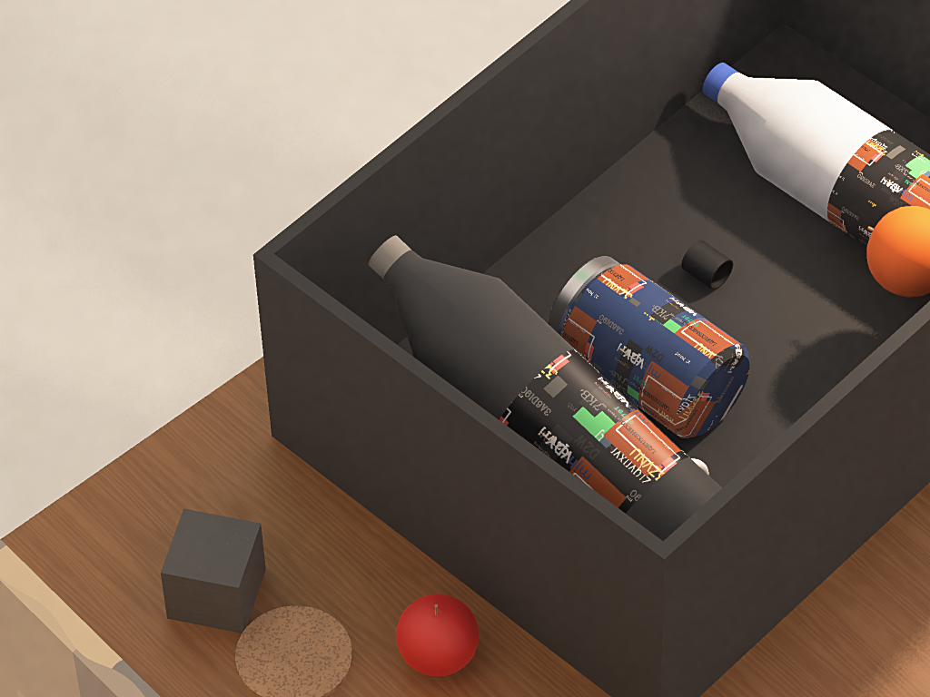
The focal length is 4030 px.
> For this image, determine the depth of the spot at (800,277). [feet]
Somewhere near 10.4 ft.
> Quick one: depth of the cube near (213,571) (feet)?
It's about 9.7 ft away.
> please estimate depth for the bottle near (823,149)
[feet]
Close to 10.3 ft.
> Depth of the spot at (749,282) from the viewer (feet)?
10.4 ft.
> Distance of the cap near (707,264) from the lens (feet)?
About 10.3 ft from the camera.
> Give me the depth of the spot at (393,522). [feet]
Around 9.9 ft.
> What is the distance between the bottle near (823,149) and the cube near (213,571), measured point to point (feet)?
About 2.0 ft, straight-line.
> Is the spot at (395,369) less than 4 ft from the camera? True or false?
False.
